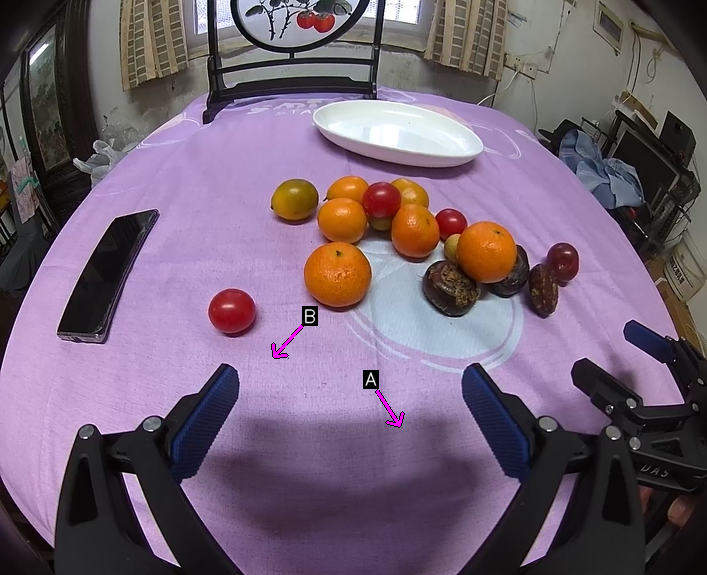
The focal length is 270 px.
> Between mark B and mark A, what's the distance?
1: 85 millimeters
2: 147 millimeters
1
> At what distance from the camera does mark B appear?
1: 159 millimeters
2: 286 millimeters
1
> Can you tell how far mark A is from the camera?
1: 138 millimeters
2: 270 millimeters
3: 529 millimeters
1
